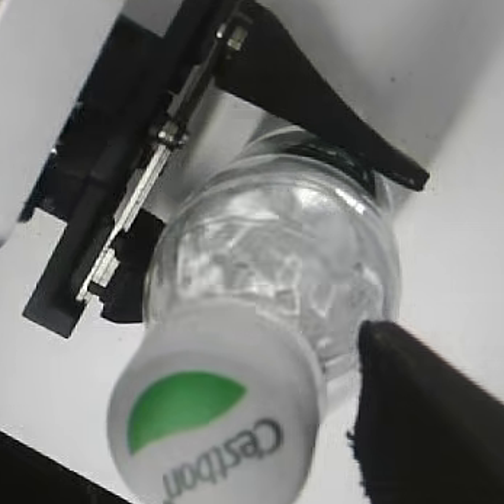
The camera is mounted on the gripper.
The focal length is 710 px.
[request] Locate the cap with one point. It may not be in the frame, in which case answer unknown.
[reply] <206, 437>
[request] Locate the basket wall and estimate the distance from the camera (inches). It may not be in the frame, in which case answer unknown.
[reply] unknown
